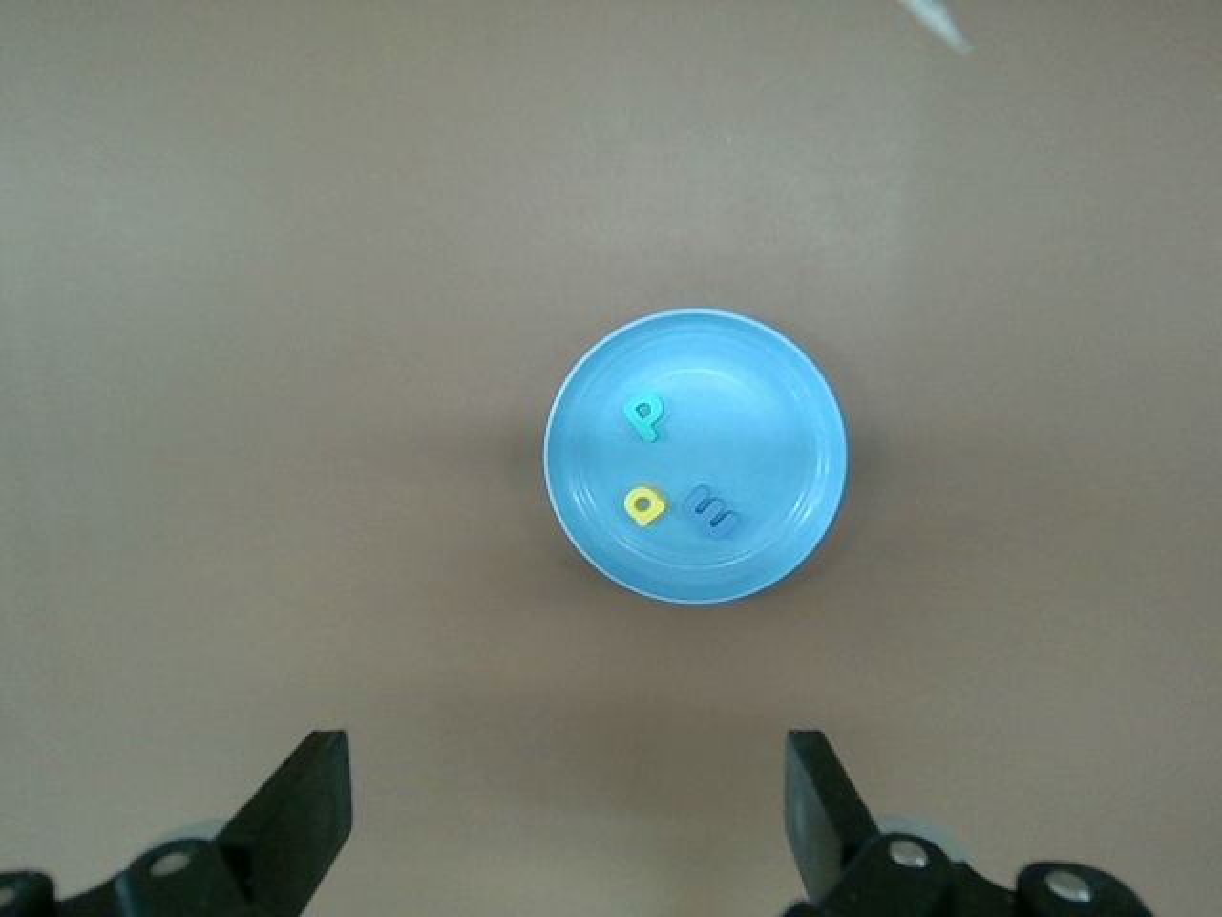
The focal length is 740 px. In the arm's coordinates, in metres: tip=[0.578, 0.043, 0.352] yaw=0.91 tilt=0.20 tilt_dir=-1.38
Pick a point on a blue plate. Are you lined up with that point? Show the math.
Blue plate: at (697, 453)
Spot straight below the gripper: (668, 437)
Offset right in the picture ≈ 0.019 m
Offset up in the picture ≈ -0.012 m
Picture right, in the arm's axes = (cos(yaw), sin(yaw)) = (cos(0.91), sin(0.91)) = (0.614, 0.790)
Picture up, in the arm's axes = (-sin(yaw), cos(yaw)) = (-0.790, 0.614)
Move = offset right × picture right + offset up × picture up = 0.019 × (0.614, 0.790) + (-0.012) × (-0.790, 0.614) = (0.021, 0.008) m
New position = tip + move = (0.578, 0.043) + (0.021, 0.008) = (0.599, 0.051) m
Distance to move = √(0.021² + 0.008²) = 0.022 m
Lined up (within 0.02 m)? 0.022 ≥ 0.02, so no
